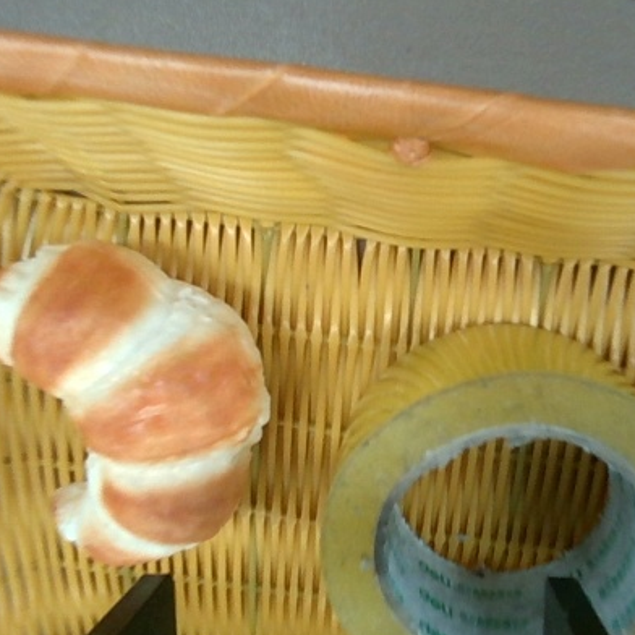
In the photo, does the tape need to be moved right or left to come in line with the stationary gripper?
a) right
b) left
Answer:
b) left
Given the basket at pixel [370, 216], is the tape down or up from it in the picture?
a) up
b) down
Answer:
b) down
Would going 60 millimeters forward take the gripper's fingertips beyond the tape?
a) No
b) Yes
Answer:
b) Yes
